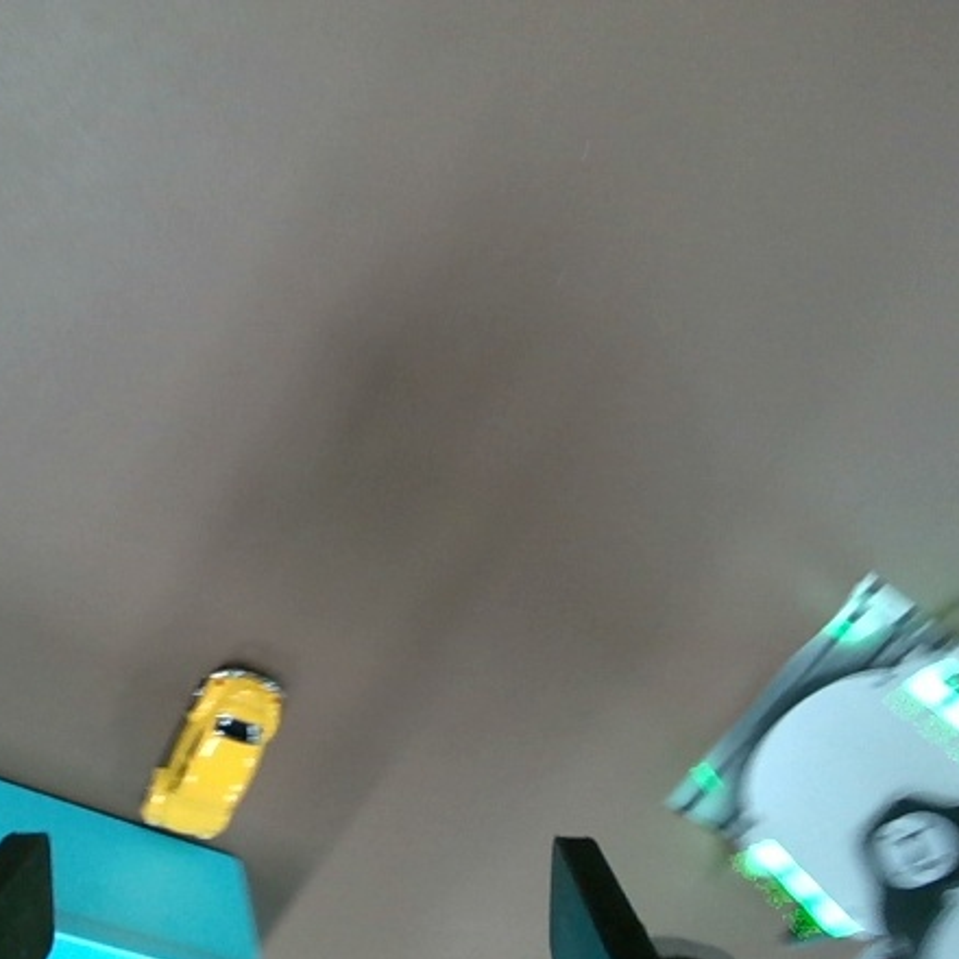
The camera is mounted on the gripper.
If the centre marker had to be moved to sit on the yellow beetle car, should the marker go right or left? left
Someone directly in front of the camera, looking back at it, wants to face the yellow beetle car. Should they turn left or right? right
